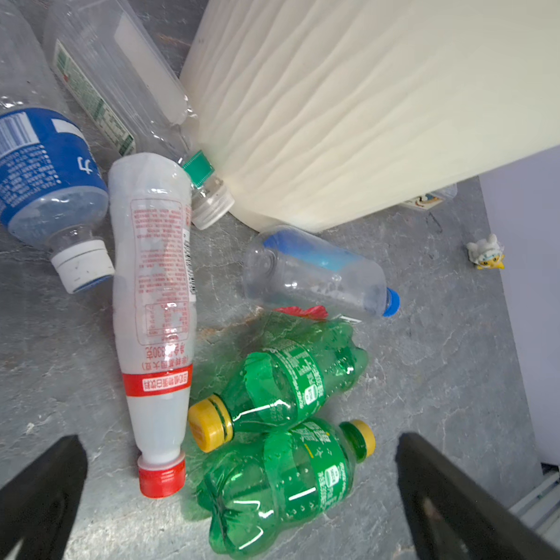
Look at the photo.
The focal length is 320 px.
Q: hey, quick one: if someone slid the red-capped white bottle seen at (155, 318) over to the blue cap seen at (395, 296), would it be getting closer to the camera or farther from it?
A: farther
Q: For the blue-labelled bottle seen at (301, 275) to come in line with the fixed gripper, does it have to move right?
A: no
Q: With the red-capped white bottle seen at (155, 318) held fixed, is a leftward move what the gripper needs to line up with it?
A: yes
